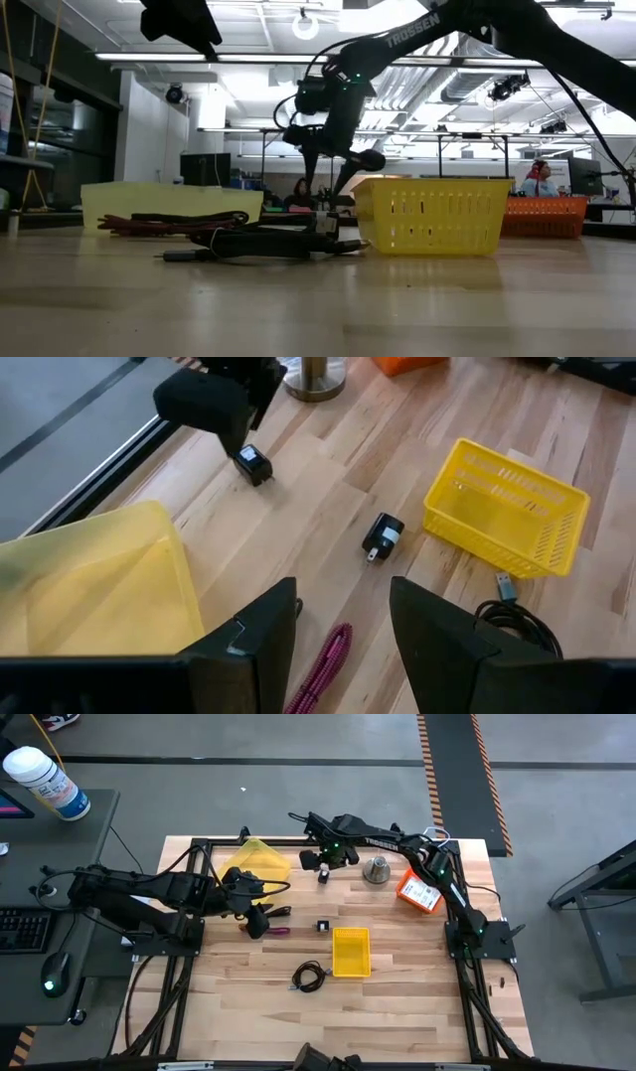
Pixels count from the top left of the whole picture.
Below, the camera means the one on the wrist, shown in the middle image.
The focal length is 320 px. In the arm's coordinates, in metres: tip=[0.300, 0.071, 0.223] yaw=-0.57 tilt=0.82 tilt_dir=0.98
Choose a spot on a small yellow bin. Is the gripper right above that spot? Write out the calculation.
Small yellow bin: at (507, 506)
Where the gripper would land: (328, 663)
Offset right in the image ~ 0.234 m
Offset up in the image ~ 0.189 m
Image right, in the arm's axes = (cos(yaw), sin(yaw)) = (cos(-0.57), sin(-0.57)) = (0.842, -0.540)
Image up, in the arm's axes = (-sin(yaw), cos(yaw)) = (0.540, 0.842)
Move = offset right * image right + offset up * image up = 0.234 * (0.842, -0.540) + 0.189 * (0.540, 0.842) = (0.299, 0.033) m
New position = tip + move = (0.300, 0.071) + (0.299, 0.033) = (0.599, 0.104) m
Length of the move = sqrt(0.299**2 + 0.033**2) = 0.301 m
Lined up (within 0.02 m)? 0.301 >= 0.02, so no
